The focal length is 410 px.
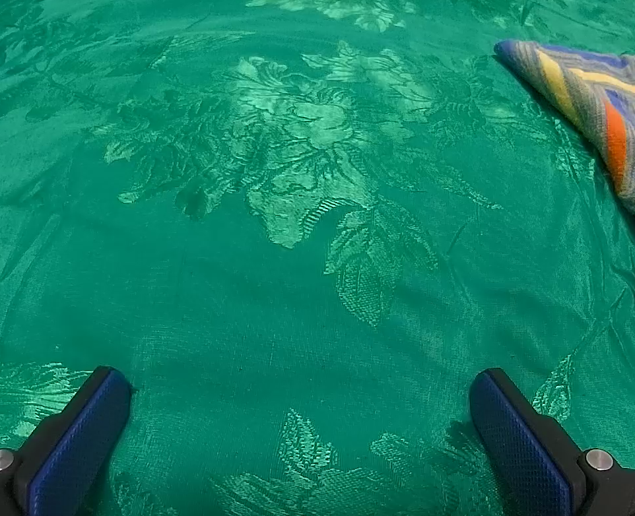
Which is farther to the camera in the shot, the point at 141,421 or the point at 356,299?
the point at 356,299

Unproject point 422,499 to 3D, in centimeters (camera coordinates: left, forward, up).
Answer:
(-2.4, 7.9, -5.5)

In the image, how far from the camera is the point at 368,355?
100mm

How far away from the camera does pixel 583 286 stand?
0.114 metres

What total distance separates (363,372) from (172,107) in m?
0.135

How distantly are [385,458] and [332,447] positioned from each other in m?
0.013

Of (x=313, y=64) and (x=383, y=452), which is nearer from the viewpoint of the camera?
(x=383, y=452)

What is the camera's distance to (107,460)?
0.258ft

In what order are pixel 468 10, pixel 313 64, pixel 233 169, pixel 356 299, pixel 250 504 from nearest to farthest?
pixel 250 504, pixel 356 299, pixel 233 169, pixel 313 64, pixel 468 10

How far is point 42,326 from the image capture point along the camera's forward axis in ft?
0.322

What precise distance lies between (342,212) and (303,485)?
0.080m

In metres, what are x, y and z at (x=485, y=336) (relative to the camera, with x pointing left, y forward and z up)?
(-0.046, 0.103, -0.022)

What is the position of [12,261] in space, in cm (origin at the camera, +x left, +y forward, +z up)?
(10.4, 11.1, -0.2)

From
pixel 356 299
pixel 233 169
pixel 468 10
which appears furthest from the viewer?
pixel 468 10

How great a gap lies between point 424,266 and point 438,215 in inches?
0.84

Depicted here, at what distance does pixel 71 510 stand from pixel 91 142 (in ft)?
0.470

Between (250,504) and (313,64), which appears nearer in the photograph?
(250,504)

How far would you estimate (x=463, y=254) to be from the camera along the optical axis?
0.391ft

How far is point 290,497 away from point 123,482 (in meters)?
0.039

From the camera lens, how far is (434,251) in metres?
0.119

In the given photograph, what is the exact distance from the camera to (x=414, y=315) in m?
0.107

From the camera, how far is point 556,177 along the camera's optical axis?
14.0 centimetres

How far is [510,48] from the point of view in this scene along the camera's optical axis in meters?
0.190
